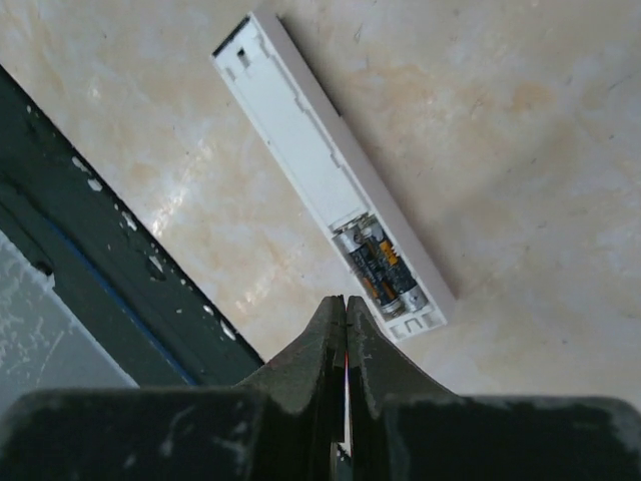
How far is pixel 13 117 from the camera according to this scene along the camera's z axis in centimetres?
30.1

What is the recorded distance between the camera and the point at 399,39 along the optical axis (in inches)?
6.71

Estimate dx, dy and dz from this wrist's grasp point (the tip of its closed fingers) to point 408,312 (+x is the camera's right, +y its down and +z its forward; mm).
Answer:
(30, 10, 40)

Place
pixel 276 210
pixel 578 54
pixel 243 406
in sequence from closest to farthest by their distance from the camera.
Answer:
pixel 243 406
pixel 578 54
pixel 276 210

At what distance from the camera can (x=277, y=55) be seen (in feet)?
0.57

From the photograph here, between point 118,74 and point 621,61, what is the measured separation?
24.0cm

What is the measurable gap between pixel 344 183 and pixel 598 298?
0.12m

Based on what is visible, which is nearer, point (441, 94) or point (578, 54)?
point (578, 54)

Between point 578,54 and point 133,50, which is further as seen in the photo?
point 133,50

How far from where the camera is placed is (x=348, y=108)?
0.19 m

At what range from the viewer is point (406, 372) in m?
0.08

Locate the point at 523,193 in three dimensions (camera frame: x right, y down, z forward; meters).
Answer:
(0.082, -0.019, 0.169)

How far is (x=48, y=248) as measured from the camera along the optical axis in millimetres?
330

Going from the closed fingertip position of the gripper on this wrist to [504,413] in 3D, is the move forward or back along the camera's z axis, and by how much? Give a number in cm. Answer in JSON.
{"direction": "back", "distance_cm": 11.7}

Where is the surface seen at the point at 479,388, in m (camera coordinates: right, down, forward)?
(0.080, 0.074, 0.211)

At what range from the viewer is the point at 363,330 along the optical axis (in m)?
0.11

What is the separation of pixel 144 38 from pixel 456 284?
199 millimetres

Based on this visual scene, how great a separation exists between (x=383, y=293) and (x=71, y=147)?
224mm

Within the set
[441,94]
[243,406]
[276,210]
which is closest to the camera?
[243,406]

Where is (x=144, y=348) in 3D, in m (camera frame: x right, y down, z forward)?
(-0.125, 0.077, 0.319)

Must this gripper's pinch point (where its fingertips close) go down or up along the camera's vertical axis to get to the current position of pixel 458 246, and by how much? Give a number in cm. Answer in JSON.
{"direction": "up", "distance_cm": 1.9}

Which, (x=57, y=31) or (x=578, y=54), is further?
(x=57, y=31)

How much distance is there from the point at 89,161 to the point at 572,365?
0.971ft

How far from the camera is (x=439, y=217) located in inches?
7.44

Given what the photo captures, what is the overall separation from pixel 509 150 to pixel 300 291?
0.13 m

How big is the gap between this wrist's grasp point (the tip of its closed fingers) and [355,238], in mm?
46

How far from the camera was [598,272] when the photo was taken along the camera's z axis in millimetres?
165
